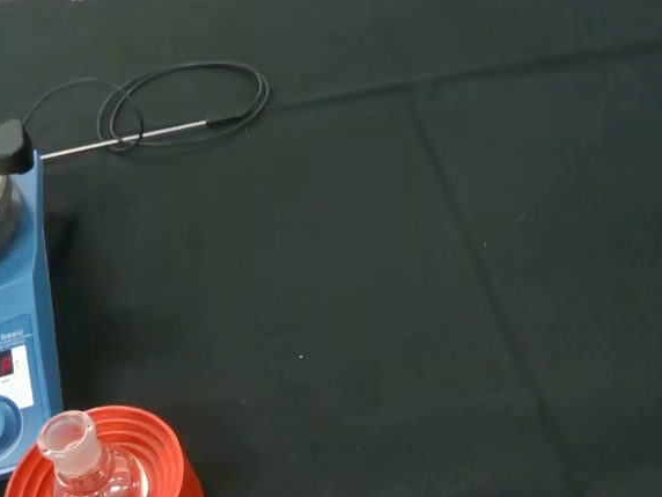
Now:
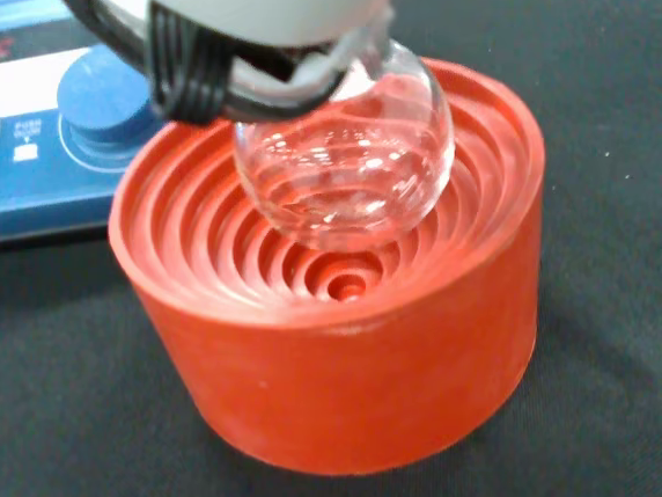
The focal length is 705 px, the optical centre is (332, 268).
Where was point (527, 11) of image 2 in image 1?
[212, 287]
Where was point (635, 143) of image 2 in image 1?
[256, 393]
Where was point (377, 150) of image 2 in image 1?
[115, 483]
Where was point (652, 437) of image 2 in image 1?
out of view
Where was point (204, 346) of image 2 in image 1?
out of view
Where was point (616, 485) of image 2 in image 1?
out of view
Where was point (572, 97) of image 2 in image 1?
[230, 361]
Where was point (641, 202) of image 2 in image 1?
[254, 433]
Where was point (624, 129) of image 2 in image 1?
[252, 383]
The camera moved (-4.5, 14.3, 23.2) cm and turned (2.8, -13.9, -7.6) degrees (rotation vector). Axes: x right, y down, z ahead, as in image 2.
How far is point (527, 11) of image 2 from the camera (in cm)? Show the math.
Same point in image 1: (212, 287)
Lens distortion: small
Corrected for the turn = (212, 287) rotated by (-2.8, 13.9, 7.6) degrees = (380, 317)
Shift in y = 317 - 11 = 306 px
Pixels from centre = 317 - 268 = 49 px
Depth = (focal length × move down - pixels from centre × move ahead) / shift = (705 × 14.3 - 49 × 23.2) / 306 = (10081.5 - 1136.8) / 306 = 8944.7 / 306 = 29.2 cm
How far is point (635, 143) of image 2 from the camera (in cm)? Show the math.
Same point in image 1: (256, 393)
Lens distortion: small
Corrected for the turn = (256, 393) rotated by (-2.8, 13.9, 7.6) degrees = (409, 429)
Shift in y = 429 - 143 = 286 px
Pixels from centre = 429 - 268 = 161 px
Depth = (focal length × move down - pixels from centre × move ahead) / shift = (705 × 14.3 - 161 × 23.2) / 286 = (10081.5 - 3735.2) / 286 = 6346.3 / 286 = 22.2 cm
